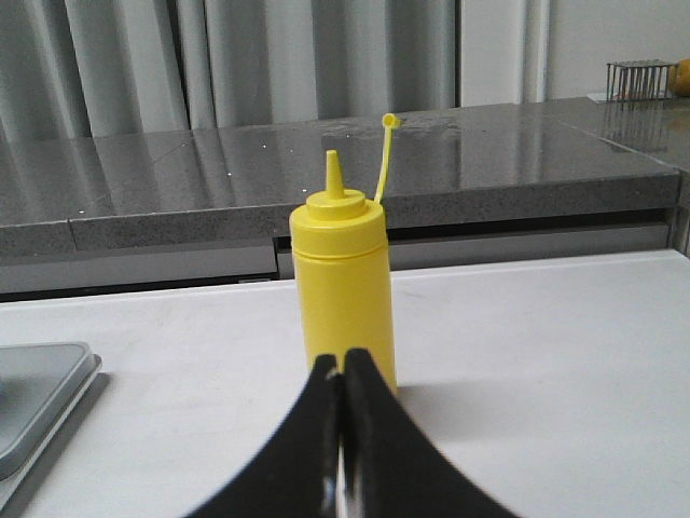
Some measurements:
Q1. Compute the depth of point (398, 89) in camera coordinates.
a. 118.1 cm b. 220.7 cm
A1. a

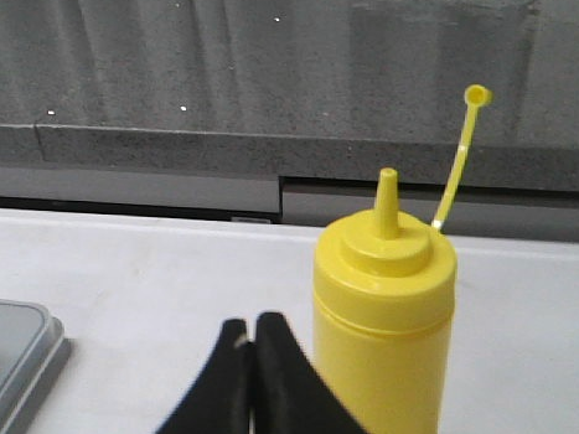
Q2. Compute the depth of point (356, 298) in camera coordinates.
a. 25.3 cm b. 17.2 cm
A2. a

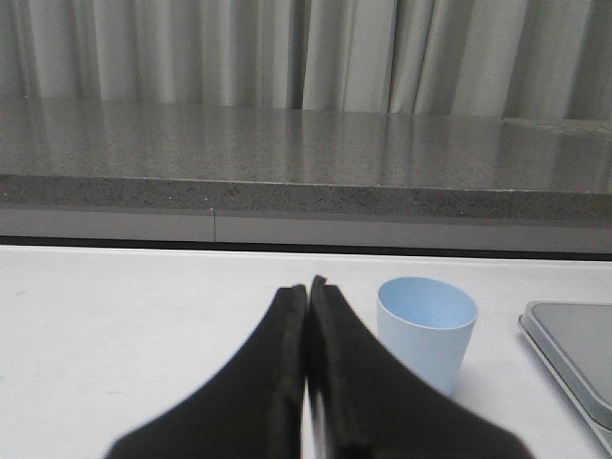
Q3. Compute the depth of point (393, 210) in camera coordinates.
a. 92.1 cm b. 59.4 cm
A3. b

